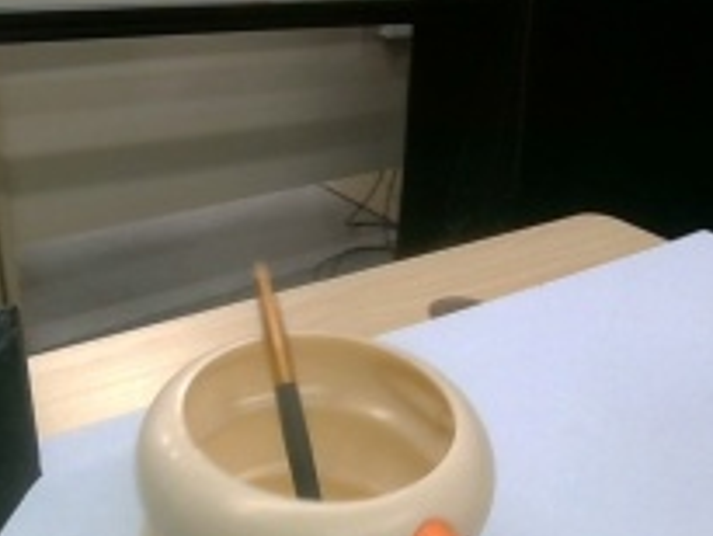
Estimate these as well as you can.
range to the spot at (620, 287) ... 0.5 m
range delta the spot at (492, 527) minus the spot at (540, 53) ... -1.2 m
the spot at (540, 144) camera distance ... 1.6 m
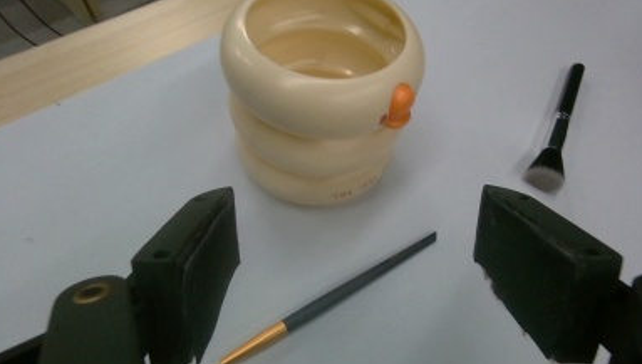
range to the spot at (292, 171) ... 0.2 m
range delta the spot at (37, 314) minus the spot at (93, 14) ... -1.1 m
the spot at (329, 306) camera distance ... 0.2 m
